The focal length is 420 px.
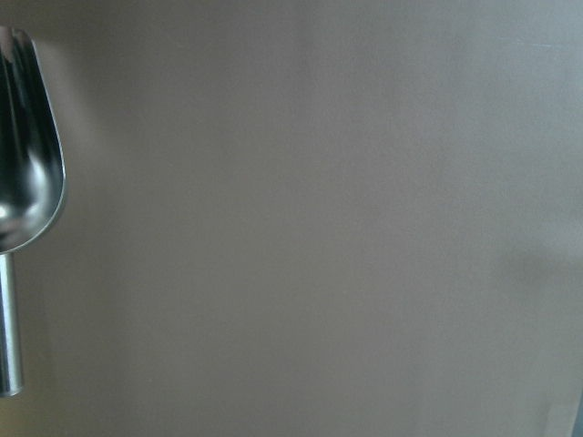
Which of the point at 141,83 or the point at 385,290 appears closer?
the point at 141,83

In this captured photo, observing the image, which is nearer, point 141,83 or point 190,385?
point 141,83

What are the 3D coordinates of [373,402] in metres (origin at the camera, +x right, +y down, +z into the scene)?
(0.074, 0.169, 0.382)

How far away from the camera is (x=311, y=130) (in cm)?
31.8

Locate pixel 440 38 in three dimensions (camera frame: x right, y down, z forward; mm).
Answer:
(111, -134, 316)

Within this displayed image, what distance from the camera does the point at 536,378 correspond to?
0.40m

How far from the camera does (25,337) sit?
0.32 m

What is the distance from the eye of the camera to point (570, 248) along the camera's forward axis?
0.37 metres

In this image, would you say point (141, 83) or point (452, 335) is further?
point (452, 335)

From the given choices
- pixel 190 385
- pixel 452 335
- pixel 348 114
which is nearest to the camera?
pixel 348 114

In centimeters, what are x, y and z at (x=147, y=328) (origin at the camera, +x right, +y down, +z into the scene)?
(-11.6, 8.8, 33.5)

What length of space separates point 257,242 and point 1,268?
0.558ft

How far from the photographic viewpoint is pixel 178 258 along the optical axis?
0.33m

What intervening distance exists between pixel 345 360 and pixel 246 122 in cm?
21.8

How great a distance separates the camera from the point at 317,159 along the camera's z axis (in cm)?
32.4

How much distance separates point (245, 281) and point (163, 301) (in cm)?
6.6

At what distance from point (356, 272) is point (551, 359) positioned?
218 mm

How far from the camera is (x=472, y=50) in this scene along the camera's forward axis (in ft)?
1.05

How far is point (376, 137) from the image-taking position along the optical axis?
1.070 ft

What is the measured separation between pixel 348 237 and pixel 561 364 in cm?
25.4

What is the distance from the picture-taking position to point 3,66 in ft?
0.87

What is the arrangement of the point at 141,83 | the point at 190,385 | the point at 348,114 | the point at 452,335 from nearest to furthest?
1. the point at 141,83
2. the point at 348,114
3. the point at 190,385
4. the point at 452,335

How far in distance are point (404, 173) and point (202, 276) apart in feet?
0.59
